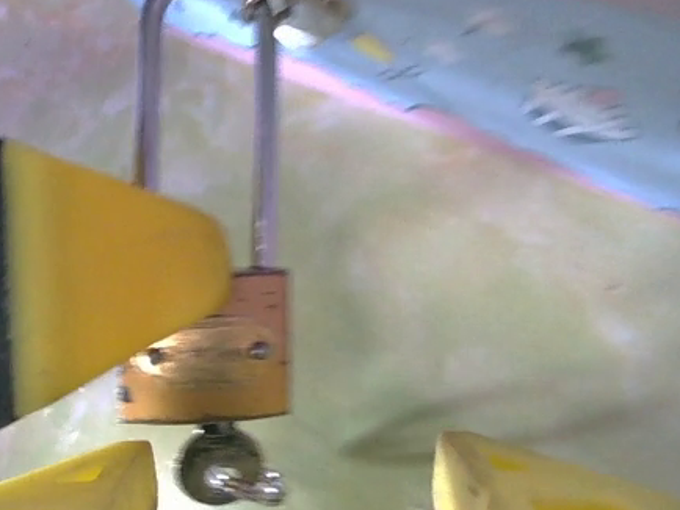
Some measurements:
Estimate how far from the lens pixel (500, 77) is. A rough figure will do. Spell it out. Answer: One hundred millimetres
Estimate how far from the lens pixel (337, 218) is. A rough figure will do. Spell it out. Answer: One hundred thirty-eight millimetres
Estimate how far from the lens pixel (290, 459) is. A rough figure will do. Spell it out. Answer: One hundred twenty-six millimetres
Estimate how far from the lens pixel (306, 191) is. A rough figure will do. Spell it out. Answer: One hundred forty-two millimetres
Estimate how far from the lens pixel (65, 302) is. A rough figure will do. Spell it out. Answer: Seventy-five millimetres
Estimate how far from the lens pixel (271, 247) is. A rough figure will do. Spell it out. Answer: One hundred six millimetres
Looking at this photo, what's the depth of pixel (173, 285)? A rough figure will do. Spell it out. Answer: Ninety millimetres
